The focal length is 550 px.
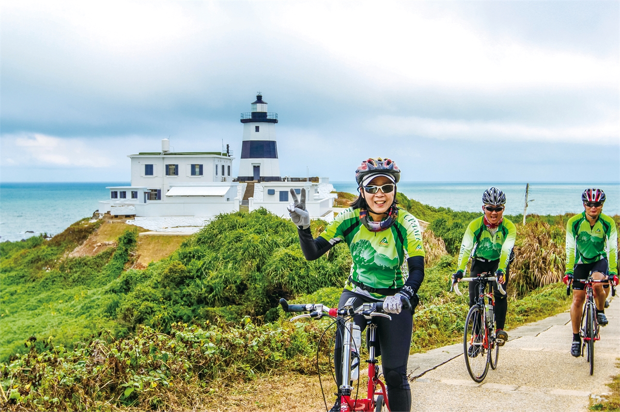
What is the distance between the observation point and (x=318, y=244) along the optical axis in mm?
4375

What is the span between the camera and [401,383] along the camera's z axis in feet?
13.5

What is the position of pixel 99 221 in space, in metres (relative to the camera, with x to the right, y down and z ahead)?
(-17.35, 1.27, 45.09)

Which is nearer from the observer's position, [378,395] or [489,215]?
[378,395]

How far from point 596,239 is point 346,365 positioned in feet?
15.1

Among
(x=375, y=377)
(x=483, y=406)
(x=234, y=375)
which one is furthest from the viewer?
(x=234, y=375)

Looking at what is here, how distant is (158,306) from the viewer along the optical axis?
17.4 meters

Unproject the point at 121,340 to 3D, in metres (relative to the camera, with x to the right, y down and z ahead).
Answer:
(-2.16, 1.54, 6.28)

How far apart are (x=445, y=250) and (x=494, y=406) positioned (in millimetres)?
14859

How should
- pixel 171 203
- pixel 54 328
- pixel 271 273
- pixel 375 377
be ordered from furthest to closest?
pixel 171 203 > pixel 54 328 > pixel 271 273 > pixel 375 377

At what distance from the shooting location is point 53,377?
18.3ft

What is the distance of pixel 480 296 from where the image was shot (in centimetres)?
636

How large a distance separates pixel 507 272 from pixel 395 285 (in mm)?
3657

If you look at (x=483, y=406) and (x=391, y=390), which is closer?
(x=391, y=390)

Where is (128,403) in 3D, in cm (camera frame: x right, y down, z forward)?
(-182, 197, 549)

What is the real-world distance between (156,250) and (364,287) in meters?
35.1

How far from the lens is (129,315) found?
1758 cm

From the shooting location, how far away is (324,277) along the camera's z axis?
50.8 ft

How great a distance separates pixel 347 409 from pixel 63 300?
1183 inches

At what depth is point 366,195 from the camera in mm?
4344

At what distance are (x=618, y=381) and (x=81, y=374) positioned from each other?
5.82 metres

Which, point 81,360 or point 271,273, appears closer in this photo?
point 81,360

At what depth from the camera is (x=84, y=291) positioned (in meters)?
31.0
